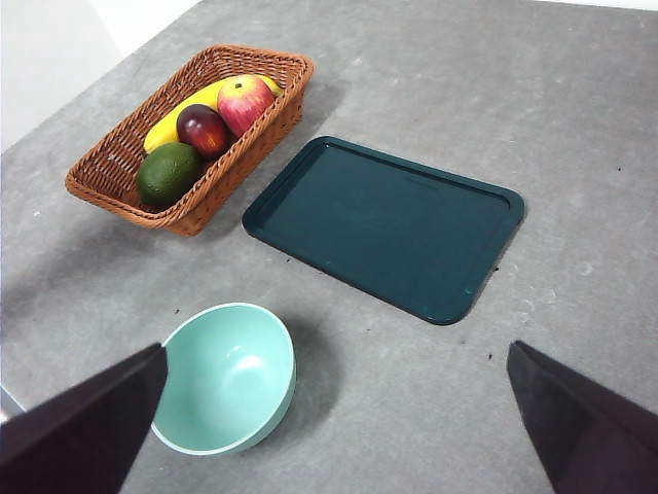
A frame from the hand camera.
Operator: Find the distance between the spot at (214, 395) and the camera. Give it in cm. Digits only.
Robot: 39.4
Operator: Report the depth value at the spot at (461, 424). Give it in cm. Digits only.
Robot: 34.9
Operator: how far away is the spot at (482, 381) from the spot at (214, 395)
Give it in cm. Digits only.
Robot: 22.1
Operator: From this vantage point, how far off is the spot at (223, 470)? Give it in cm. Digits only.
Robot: 36.8
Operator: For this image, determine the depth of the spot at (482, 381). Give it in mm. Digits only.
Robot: 365
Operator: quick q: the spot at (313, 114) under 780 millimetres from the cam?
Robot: yes
